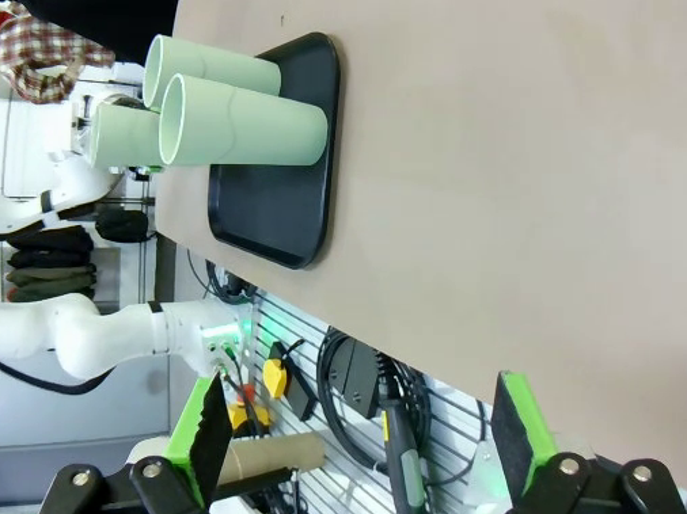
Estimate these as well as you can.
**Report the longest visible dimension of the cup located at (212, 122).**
17.3 centimeters.

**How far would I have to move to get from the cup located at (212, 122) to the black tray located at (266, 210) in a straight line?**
21.0 centimeters.

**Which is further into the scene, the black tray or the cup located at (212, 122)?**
The black tray.

